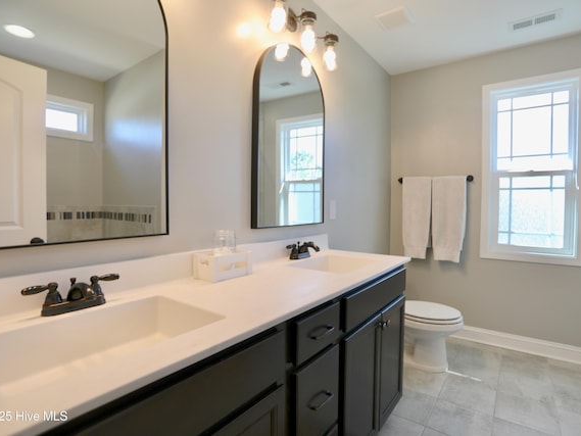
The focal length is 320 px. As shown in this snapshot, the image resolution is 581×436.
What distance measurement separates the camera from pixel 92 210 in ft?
3.47

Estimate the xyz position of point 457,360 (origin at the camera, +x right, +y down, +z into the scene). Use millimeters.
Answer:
(1279, 1091, 2408)

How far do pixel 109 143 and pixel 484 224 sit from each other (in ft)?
9.15

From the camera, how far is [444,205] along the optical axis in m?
2.81

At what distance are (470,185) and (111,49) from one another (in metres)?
2.73

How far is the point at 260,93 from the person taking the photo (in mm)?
1638

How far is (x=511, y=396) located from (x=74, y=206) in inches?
98.3

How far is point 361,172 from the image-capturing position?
261 centimetres

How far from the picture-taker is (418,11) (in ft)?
6.79

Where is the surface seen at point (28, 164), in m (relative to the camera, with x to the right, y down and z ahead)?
(-0.73, -0.15, 0.93)

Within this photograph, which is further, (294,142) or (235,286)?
(294,142)

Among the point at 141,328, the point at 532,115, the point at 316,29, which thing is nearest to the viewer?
the point at 141,328

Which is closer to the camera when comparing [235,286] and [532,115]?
[235,286]

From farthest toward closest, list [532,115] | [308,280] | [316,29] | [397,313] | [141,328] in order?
[532,115]
[316,29]
[397,313]
[308,280]
[141,328]

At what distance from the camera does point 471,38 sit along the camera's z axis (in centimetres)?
239

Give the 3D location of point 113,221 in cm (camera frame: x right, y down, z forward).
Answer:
(-60, 1, 111)

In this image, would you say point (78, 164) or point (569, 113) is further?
point (569, 113)

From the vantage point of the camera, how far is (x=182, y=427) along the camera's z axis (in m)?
0.65

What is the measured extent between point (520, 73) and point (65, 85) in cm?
305

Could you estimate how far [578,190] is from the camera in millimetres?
2326

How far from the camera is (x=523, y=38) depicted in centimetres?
237

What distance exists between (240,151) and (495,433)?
194cm

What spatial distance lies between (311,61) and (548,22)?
1.69 meters
